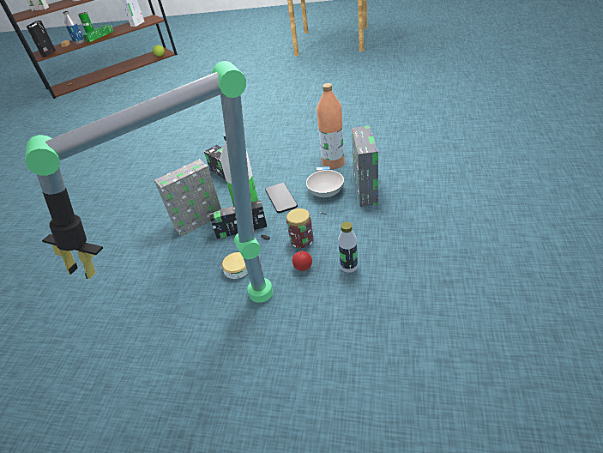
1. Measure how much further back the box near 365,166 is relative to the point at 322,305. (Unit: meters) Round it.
0.2
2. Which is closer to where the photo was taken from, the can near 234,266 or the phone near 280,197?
can
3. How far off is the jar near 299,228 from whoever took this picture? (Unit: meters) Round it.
1.3
